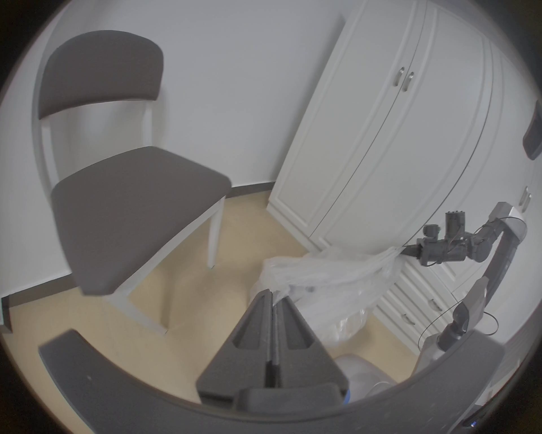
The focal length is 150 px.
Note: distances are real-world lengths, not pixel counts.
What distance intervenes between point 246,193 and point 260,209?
0.186 metres

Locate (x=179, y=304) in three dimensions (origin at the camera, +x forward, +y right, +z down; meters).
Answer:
(0.454, -0.347, 0.333)

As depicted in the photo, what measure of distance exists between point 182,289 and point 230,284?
0.669 feet

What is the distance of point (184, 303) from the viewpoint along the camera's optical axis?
464 millimetres

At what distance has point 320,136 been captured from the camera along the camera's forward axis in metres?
0.676

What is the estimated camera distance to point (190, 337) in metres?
0.384

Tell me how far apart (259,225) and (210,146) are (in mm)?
556

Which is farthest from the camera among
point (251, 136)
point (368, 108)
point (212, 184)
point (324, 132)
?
point (251, 136)

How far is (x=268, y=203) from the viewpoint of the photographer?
118.5 centimetres

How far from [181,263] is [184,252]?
61mm

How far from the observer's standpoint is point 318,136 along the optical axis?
0.684m

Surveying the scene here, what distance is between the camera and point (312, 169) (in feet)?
2.508

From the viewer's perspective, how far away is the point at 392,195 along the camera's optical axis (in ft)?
1.707

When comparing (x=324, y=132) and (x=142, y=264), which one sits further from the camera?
(x=324, y=132)

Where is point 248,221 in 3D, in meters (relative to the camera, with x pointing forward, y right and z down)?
(0.945, -0.140, 0.024)

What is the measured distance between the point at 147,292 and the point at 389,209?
3.511 ft

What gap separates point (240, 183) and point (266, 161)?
256 mm

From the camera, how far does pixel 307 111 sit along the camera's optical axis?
67.6 centimetres

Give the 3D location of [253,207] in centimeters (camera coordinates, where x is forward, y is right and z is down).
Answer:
(107.7, -12.4, -7.5)

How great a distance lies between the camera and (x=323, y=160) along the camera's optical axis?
70.4 cm

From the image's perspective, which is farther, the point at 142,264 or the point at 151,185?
the point at 151,185

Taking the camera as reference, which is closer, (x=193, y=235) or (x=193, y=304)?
(x=193, y=304)

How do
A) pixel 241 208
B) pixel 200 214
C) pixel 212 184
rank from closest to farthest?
1. pixel 200 214
2. pixel 212 184
3. pixel 241 208
